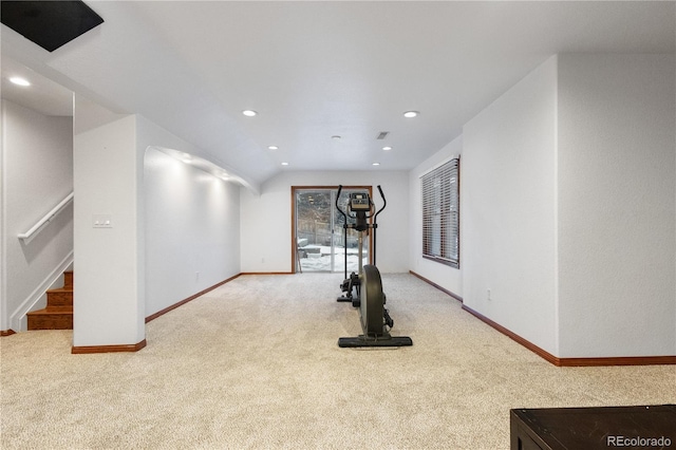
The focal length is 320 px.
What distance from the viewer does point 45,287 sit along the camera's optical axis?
374 cm

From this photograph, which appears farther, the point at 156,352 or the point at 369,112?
the point at 369,112

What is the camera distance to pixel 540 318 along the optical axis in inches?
106

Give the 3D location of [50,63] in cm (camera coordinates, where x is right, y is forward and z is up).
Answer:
(-180, 199, 101)

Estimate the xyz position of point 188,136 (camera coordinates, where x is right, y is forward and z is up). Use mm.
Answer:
(-1789, 3807, 1056)

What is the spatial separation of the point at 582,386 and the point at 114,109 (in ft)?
13.8

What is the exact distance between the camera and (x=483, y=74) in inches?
109

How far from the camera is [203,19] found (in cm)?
198

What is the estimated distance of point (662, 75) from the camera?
2.51m

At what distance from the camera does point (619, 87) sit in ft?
8.26

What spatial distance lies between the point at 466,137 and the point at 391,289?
9.11 ft

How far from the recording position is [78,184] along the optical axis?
2.85 meters

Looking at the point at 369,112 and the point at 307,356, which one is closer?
the point at 307,356

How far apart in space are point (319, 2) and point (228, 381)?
256cm

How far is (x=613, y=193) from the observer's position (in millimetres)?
2500

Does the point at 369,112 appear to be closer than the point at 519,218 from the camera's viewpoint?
No

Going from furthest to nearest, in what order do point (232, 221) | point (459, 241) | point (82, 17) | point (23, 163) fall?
point (232, 221) > point (459, 241) > point (23, 163) > point (82, 17)

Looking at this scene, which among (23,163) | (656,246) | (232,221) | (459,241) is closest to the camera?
(656,246)

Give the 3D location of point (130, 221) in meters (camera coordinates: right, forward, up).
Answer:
(-1.87, 2.86, 0.03)

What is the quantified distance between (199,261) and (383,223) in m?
4.14

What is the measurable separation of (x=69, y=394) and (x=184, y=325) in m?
1.52

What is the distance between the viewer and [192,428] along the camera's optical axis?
175 cm

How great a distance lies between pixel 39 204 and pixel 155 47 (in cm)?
281
